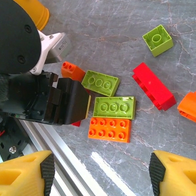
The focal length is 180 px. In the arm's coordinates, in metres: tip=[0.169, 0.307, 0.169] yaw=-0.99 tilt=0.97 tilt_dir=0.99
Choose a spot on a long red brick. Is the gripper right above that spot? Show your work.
Long red brick: pixel (153, 86)
Going straight down, the gripper lands at: (163, 163)
Error right in the picture ≈ 0.007 m (measured parallel to the ground, though from here the point appears left of the landing spot)
Error up in the picture ≈ 0.090 m
Picture right, in the arm's axes = (cos(yaw), sin(yaw)) = (cos(-0.99), sin(-0.99)) = (0.549, -0.836)
Picture up, in the arm's axes = (-sin(yaw), cos(yaw)) = (0.836, 0.549)
Move = error right * picture right + error up * picture up = 0.007 * (0.549, -0.836) + 0.090 * (0.836, 0.549) = (0.079, 0.044) m
Target = tip + move = (0.169, 0.307) + (0.079, 0.044) = (0.248, 0.351) m
Distance to move = sqrt(0.079^2 + 0.044^2) = 0.090 m
Lined up (within 0.02 m)? 0.090 >= 0.02, so no
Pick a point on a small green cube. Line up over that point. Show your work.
Small green cube: pixel (158, 40)
Going straight down, the gripper lands at: (163, 163)
Error right in the picture ≈ 0.018 m (measured parallel to the ground, though from here the point appears left of the landing spot)
Error up in the picture ≈ 0.168 m
Picture right, in the arm's axes = (cos(yaw), sin(yaw)) = (cos(-0.99), sin(-0.99)) = (0.549, -0.836)
Picture up, in the arm's axes = (-sin(yaw), cos(yaw)) = (0.836, 0.549)
Move = error right * picture right + error up * picture up = 0.018 * (0.549, -0.836) + 0.168 * (0.836, 0.549) = (0.150, 0.077) m
Target = tip + move = (0.169, 0.307) + (0.150, 0.077) = (0.319, 0.384) m
Distance to move = sqrt(0.150^2 + 0.077^2) = 0.169 m
Lined up before the move (within 0.02 m)? 0.169 >= 0.02, so no
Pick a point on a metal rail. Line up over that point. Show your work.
Metal rail: pixel (67, 161)
Going straight down, the gripper lands at: (163, 163)
Error right in the picture ≈ -0.148 m
Error up in the picture ≈ 0.004 m
Picture right, in the arm's axes = (cos(yaw), sin(yaw)) = (cos(-0.99), sin(-0.99)) = (0.549, -0.836)
Picture up, in the arm's axes = (-sin(yaw), cos(yaw)) = (0.836, 0.549)
Move = error right * picture right + error up * picture up = -0.148 * (0.549, -0.836) + 0.004 * (0.836, 0.549) = (-0.078, 0.126) m
Target = tip + move = (0.169, 0.307) + (-0.078, 0.126) = (0.091, 0.433) m
Distance to move = sqrt((-0.078)^2 + 0.126^2) = 0.148 m
Lined up before the move (within 0.02 m)? 0.148 >= 0.02, so no
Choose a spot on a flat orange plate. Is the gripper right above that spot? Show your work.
Flat orange plate: pixel (109, 130)
Going straight down, the gripper lands at: (163, 163)
Error right in the picture ≈ -0.067 m
Error up in the picture ≈ 0.046 m
Picture right, in the arm's axes = (cos(yaw), sin(yaw)) = (cos(-0.99), sin(-0.99)) = (0.549, -0.836)
Picture up, in the arm's axes = (-sin(yaw), cos(yaw)) = (0.836, 0.549)
Move = error right * picture right + error up * picture up = -0.067 * (0.549, -0.836) + 0.046 * (0.836, 0.549) = (0.002, 0.081) m
Target = tip + move = (0.169, 0.307) + (0.002, 0.081) = (0.171, 0.388) m
Distance to move = sqrt(0.002^2 + 0.081^2) = 0.081 m
Lined up (within 0.02 m)? 0.081 >= 0.02, so no
